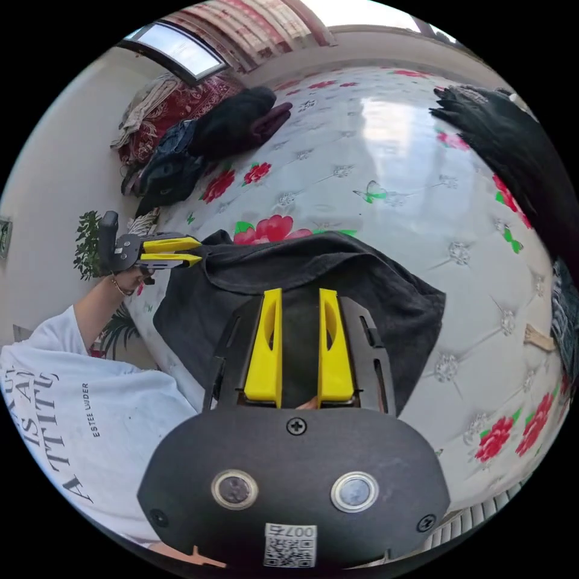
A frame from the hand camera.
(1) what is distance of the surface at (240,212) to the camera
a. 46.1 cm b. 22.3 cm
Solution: a
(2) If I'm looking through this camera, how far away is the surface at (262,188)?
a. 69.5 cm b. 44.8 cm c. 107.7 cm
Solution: b
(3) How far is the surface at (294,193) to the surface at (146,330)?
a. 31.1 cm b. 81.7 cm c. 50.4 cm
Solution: b
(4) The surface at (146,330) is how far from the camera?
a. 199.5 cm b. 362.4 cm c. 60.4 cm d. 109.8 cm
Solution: c
